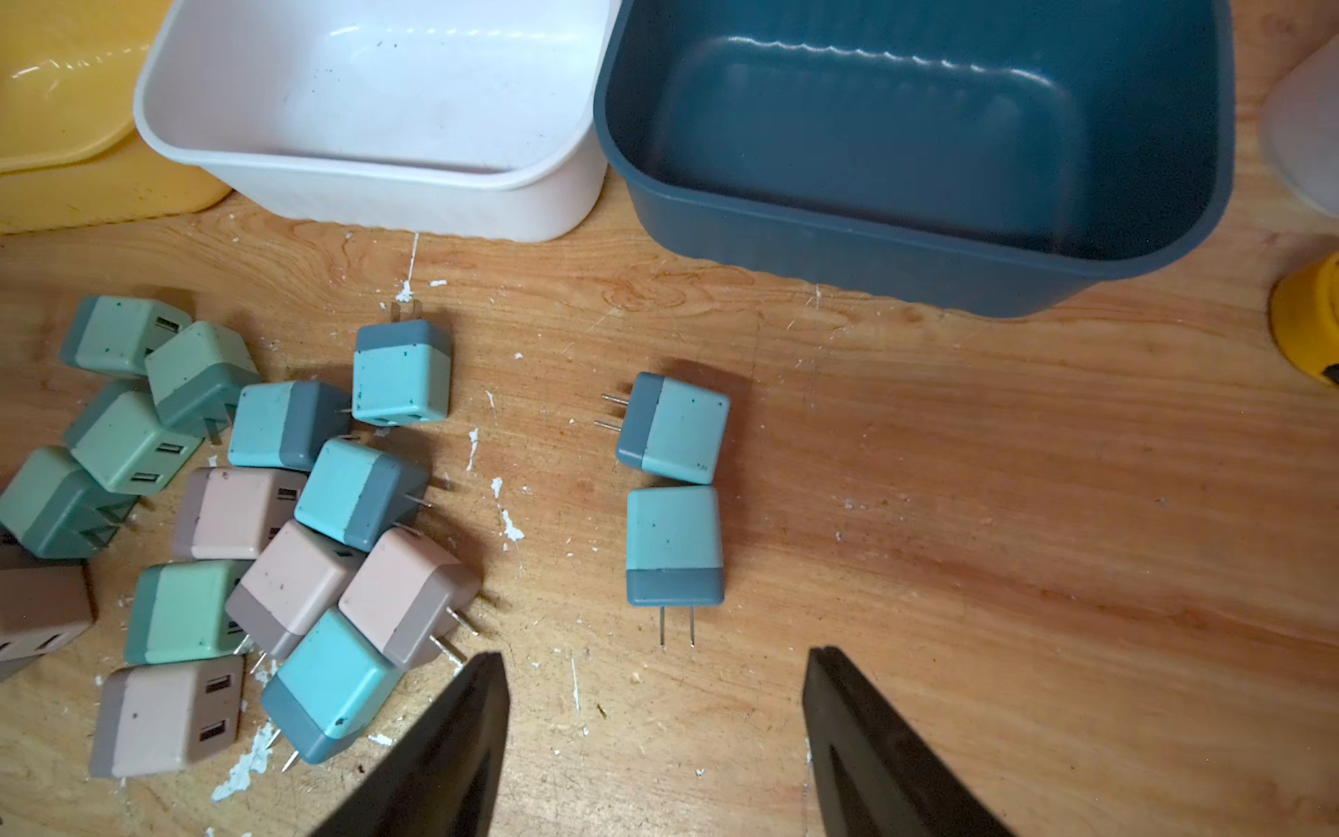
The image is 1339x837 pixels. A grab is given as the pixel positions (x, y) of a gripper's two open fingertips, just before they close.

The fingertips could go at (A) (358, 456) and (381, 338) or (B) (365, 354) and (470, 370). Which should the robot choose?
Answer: B

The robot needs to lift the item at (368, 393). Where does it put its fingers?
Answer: [[433, 440], [447, 321]]

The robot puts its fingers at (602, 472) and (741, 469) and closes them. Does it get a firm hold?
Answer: Yes

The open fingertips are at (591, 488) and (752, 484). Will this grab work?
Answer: Yes

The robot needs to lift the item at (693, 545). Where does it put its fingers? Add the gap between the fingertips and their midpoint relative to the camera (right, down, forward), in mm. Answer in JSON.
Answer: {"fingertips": [[599, 484], [743, 495]], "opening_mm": 69, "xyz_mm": [7, 36, 225]}

